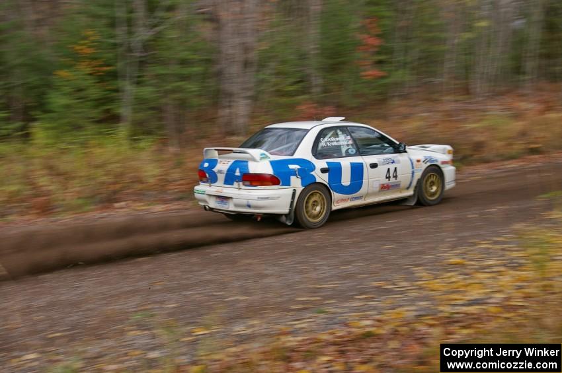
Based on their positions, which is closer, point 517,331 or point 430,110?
point 517,331

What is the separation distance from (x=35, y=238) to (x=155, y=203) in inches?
129

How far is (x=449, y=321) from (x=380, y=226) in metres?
4.26

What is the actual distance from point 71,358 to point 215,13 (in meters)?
13.0

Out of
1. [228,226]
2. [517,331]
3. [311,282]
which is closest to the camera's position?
[517,331]

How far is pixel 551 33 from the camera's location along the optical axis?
22.1 m

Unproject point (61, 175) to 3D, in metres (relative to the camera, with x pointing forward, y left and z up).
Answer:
(12.58, 4.51, 0.23)

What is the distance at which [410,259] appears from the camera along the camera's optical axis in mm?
6980

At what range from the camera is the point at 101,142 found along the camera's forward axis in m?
14.1

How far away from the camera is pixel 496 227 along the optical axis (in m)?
8.41

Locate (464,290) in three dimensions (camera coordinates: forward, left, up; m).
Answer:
(5.64, -1.69, -0.96)

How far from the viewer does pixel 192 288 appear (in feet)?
20.7

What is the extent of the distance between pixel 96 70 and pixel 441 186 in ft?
30.1

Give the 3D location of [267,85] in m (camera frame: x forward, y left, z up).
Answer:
(17.33, 0.38, 2.87)

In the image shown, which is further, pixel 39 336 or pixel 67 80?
pixel 67 80

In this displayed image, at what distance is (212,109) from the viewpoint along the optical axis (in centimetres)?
1694

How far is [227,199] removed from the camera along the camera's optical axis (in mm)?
9000

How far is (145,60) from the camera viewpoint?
1582 cm

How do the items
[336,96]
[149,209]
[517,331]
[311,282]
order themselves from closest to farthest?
[517,331], [311,282], [149,209], [336,96]

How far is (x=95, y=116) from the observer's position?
1504 cm

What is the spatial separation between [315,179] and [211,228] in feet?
5.71

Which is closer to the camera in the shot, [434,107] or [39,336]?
[39,336]

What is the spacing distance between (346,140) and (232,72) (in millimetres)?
7060
